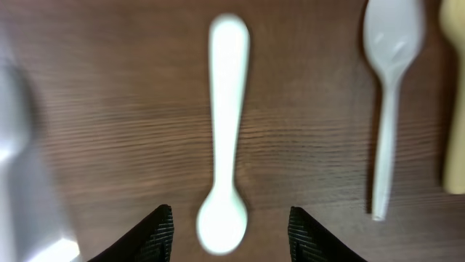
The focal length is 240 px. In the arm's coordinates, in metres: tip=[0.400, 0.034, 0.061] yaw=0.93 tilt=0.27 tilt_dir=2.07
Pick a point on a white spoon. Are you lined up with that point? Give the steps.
White spoon: at (221, 217)
Where the gripper would land: (219, 163)
Error right in the picture ≈ 0.002 m
Error up in the picture ≈ -0.040 m
Picture right, in the arm's axes = (cos(yaw), sin(yaw)) = (cos(0.93), sin(0.93)) = (0.598, 0.802)
Picture up, in the arm's axes = (-sin(yaw), cos(yaw)) = (-0.802, 0.598)
Move = error right × picture right + error up × picture up = 0.002 × (0.598, 0.802) + (-0.040) × (-0.802, 0.598) = (0.033, -0.022) m
Target = tip + move = (0.400, 0.034) + (0.033, -0.022) = (0.433, 0.012) m
Distance to move = √(0.033² + (-0.022)²) = 0.040 m
Lined up (within 0.02 m)? 0.040 ≥ 0.02, so no
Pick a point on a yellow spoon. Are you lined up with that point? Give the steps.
Yellow spoon: at (447, 24)
Where the gripper would land: (219, 163)
Error right in the picture ≈ 0.147 m
Error up in the picture ≈ 0.092 m
Picture right, in the arm's axes = (cos(yaw), sin(yaw)) = (cos(0.93), sin(0.93)) = (0.598, 0.802)
Picture up, in the arm's axes = (-sin(yaw), cos(yaw)) = (-0.802, 0.598)
Move = error right × picture right + error up × picture up = 0.147 × (0.598, 0.802) + 0.092 × (-0.802, 0.598) = (0.014, 0.173) m
Target = tip + move = (0.400, 0.034) + (0.014, 0.173) = (0.414, 0.207) m
Distance to move = √(0.014² + 0.173²) = 0.174 m
Lined up (within 0.02 m)? 0.174 ≥ 0.02, so no
